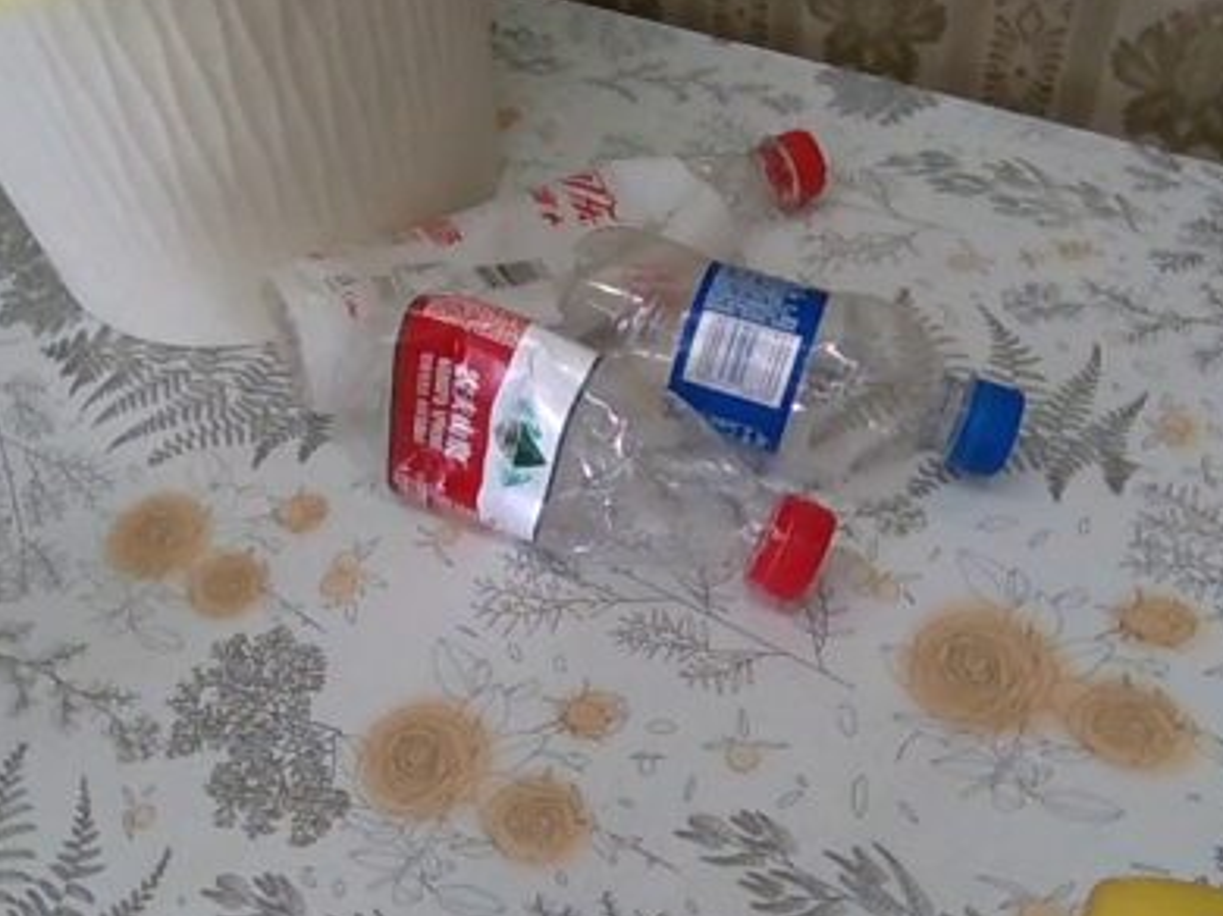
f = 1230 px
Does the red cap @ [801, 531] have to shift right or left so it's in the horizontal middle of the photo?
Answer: Left
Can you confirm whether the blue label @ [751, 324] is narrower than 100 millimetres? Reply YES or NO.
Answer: YES
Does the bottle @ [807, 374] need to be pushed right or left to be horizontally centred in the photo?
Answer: Left
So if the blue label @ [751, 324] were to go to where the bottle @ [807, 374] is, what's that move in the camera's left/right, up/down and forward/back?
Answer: Right 18 millimetres; down 17 millimetres; back 3 millimetres
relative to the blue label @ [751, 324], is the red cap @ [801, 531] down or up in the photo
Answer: Down
